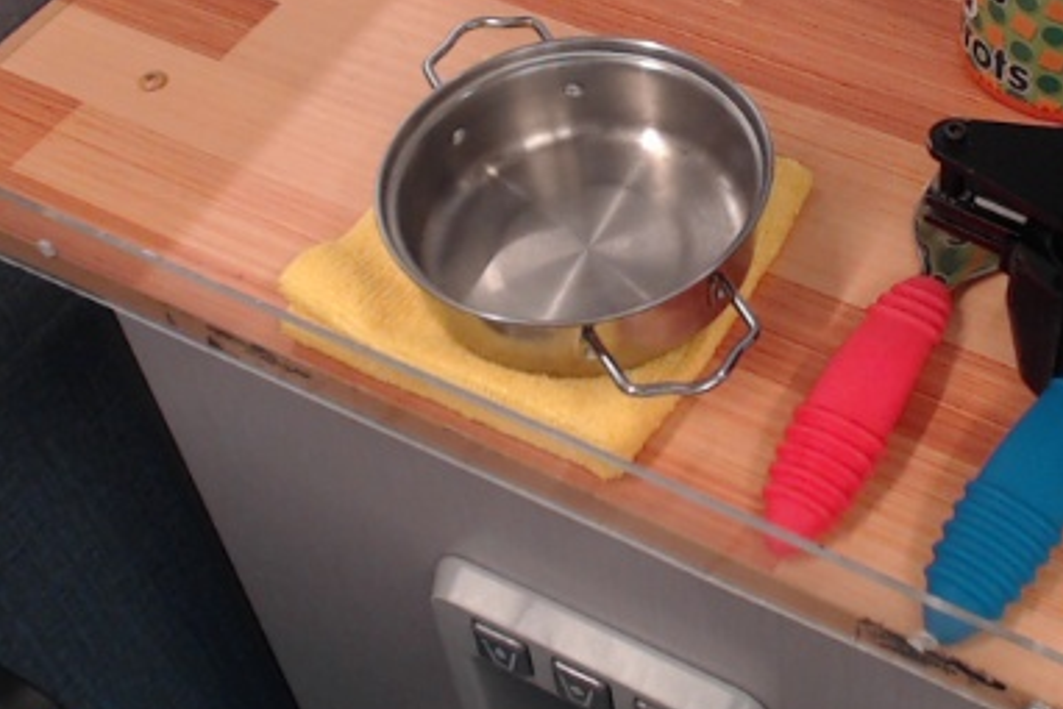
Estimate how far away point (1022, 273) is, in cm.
38.0
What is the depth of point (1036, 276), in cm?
37.9
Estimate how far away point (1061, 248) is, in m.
0.380
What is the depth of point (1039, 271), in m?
0.378
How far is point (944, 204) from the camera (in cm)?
39.6
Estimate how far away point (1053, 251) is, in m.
0.380
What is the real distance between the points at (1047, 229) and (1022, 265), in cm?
1.0
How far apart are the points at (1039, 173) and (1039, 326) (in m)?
0.037
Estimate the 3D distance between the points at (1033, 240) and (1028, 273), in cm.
0.8
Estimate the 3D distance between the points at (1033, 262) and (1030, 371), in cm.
3.8
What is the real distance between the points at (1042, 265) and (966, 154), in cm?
3.0
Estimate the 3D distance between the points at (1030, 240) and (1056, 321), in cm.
1.9
